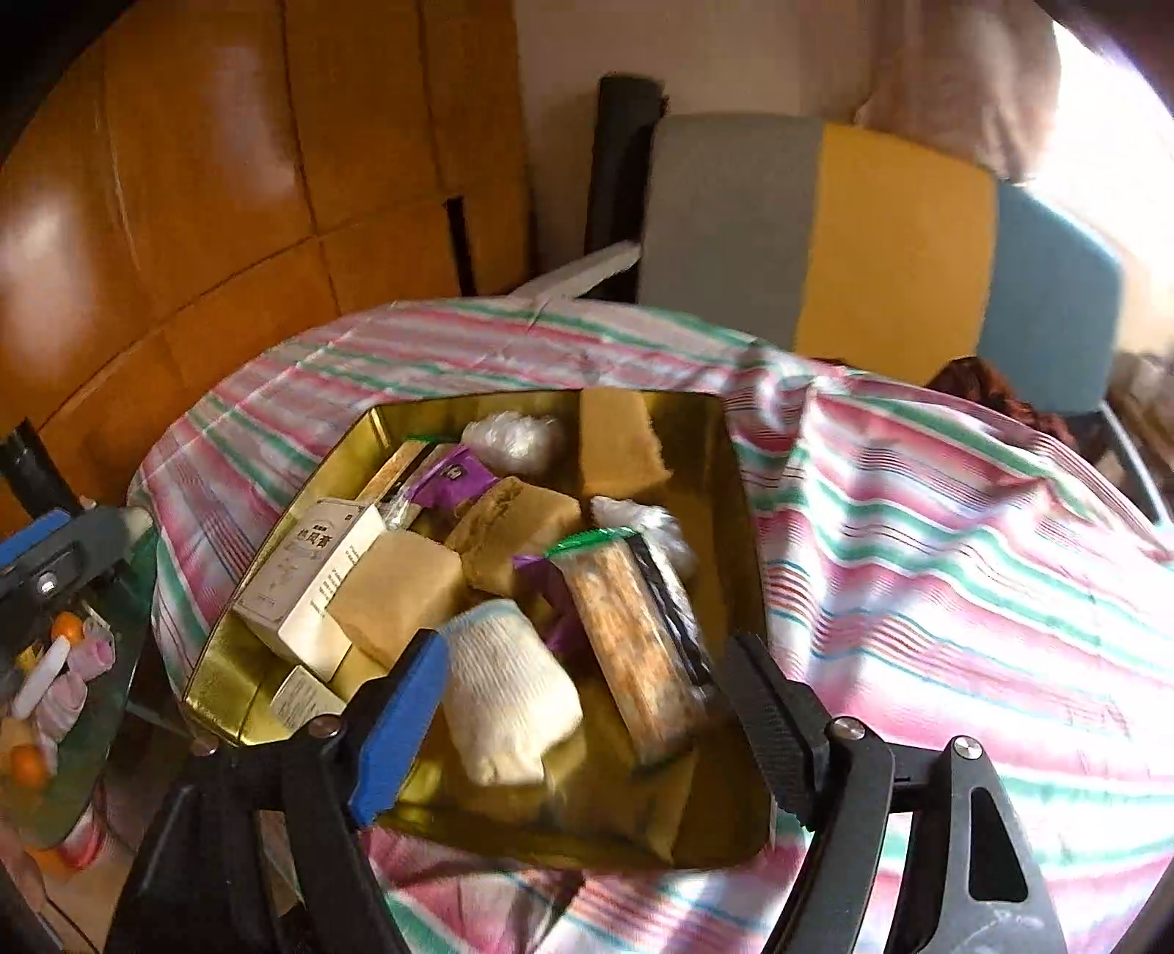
the long cracker packet located at (639, 646) est. width: 4.5 cm
more distant of the white tea box located at (309, 580) / the gold tin located at (723, 470): the gold tin
farther from lens, the striped cloth located at (954, 558) or the long cracker packet located at (639, 646): the striped cloth
